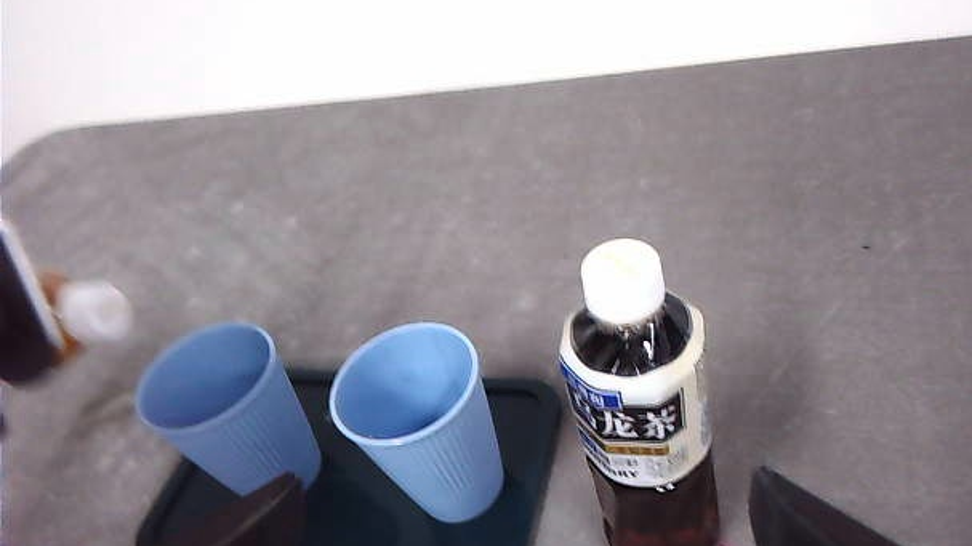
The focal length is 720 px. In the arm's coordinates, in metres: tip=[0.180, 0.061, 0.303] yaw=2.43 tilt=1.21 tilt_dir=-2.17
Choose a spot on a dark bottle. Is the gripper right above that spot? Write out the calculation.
Dark bottle: pixel (641, 410)
Going straight down, the gripper lands: below the image
Offset right in the image ≈ 0.013 m
Offset up in the image ≈ 0.115 m
Image right, in the arm's axes = (cos(yaw), sin(yaw)) = (cos(2.43), sin(2.43)) = (-0.757, 0.653)
Image up, in the arm's axes = (-sin(yaw), cos(yaw)) = (-0.653, -0.757)
Move = offset right * image right + offset up * image up = 0.013 * (-0.757, 0.653) + 0.115 * (-0.653, -0.757) = (-0.085, -0.079) m
New position = tip + move = (0.180, 0.061) + (-0.085, -0.079) = (0.095, -0.018) m
Length of the move = sqrt((-0.085)^2 + (-0.079)^2) = 0.116 m
Lined up (within 0.02 m)? 0.116 >= 0.02, so no
